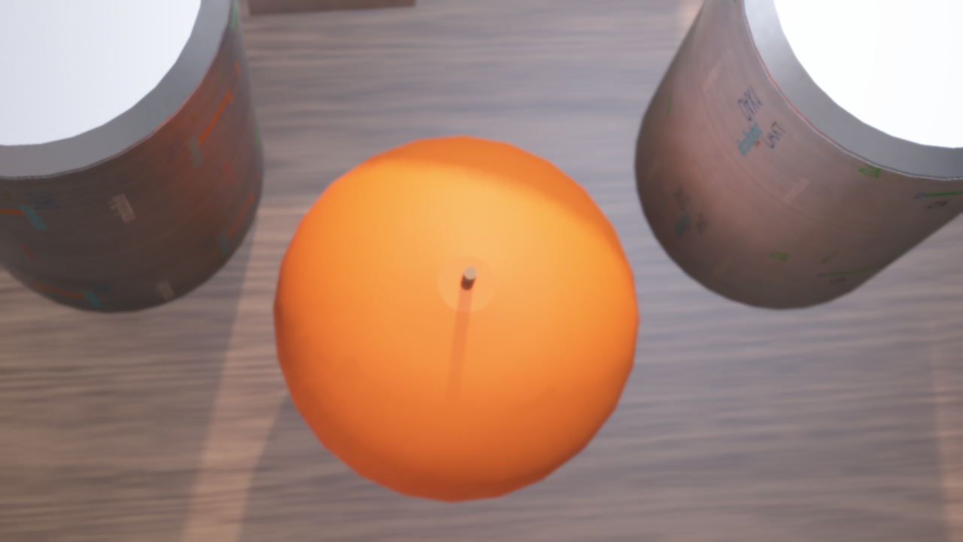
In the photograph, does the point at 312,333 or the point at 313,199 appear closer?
the point at 312,333

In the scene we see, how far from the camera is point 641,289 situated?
401mm

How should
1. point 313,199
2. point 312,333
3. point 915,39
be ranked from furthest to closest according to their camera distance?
point 313,199
point 312,333
point 915,39

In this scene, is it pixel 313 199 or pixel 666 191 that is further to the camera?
pixel 313 199

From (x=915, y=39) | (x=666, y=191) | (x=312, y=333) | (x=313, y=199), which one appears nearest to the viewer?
(x=915, y=39)

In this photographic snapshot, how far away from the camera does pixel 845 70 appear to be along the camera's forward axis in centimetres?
28.6

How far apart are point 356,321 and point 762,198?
0.261 ft

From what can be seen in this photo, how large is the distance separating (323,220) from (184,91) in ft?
0.22

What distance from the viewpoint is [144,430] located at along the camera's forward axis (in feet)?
1.27

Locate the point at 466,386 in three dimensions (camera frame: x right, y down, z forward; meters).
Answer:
(-0.003, 0.022, 0.327)

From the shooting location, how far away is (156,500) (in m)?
0.38

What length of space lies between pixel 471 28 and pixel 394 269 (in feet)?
0.33

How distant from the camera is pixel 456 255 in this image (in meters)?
0.33

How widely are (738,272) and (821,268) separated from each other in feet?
0.08

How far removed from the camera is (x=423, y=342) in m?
0.33

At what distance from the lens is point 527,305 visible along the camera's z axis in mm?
329

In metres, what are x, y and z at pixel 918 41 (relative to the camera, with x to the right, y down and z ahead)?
(0.072, -0.038, 0.288)

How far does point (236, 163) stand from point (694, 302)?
0.383 ft

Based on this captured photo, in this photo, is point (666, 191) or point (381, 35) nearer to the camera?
point (666, 191)

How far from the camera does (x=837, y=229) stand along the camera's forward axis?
1.068 ft

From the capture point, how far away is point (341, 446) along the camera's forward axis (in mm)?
345

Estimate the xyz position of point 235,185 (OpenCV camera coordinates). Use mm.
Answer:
(-49, -17, 351)
